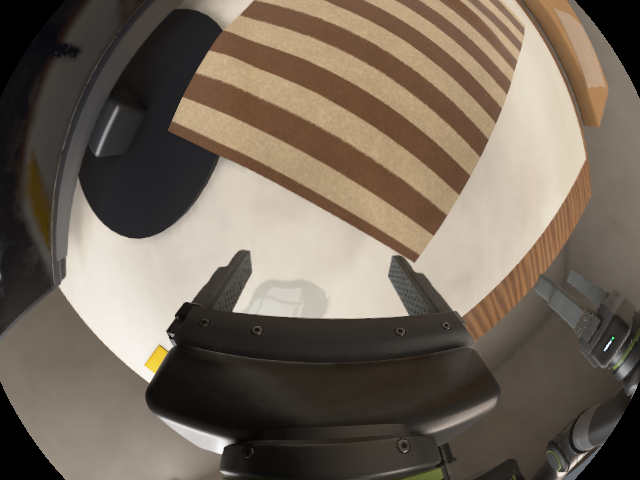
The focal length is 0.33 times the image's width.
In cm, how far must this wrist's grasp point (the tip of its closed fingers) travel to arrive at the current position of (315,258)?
3.9

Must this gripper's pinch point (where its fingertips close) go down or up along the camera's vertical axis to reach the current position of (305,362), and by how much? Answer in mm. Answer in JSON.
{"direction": "down", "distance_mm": 19}

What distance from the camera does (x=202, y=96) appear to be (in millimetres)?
134

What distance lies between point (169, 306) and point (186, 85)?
266mm

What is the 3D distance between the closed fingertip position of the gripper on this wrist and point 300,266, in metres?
0.047

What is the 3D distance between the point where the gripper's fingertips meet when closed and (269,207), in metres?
0.070

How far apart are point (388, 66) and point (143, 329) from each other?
0.493m

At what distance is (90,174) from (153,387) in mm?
308

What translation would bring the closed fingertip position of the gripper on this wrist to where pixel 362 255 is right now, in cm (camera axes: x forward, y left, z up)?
(3.9, -4.0, 0.4)

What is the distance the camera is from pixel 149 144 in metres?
0.146

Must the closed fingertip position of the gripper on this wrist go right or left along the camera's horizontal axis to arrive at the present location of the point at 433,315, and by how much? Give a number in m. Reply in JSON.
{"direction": "right", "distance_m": 0.045}

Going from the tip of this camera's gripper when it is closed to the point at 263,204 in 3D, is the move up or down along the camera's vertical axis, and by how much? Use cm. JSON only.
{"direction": "up", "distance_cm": 5.1}

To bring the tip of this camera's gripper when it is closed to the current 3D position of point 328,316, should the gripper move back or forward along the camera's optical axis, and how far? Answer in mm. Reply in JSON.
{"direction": "forward", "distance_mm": 67}

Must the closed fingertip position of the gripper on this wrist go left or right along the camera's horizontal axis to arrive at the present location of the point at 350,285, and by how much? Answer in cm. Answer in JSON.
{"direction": "right", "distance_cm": 3.1}

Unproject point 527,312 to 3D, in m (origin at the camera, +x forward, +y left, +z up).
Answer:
(1.325, -2.142, -0.748)

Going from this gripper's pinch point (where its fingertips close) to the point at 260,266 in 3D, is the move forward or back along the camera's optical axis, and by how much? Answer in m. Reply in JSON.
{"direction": "forward", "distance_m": 0.042}

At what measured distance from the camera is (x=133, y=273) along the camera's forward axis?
0.209 metres

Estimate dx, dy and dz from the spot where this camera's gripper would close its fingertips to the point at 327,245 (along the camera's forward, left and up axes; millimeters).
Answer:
(34, -6, 14)

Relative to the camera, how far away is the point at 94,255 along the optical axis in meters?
0.199

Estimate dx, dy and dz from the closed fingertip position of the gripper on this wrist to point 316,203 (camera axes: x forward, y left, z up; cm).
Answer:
(1.8, 0.4, 5.1)
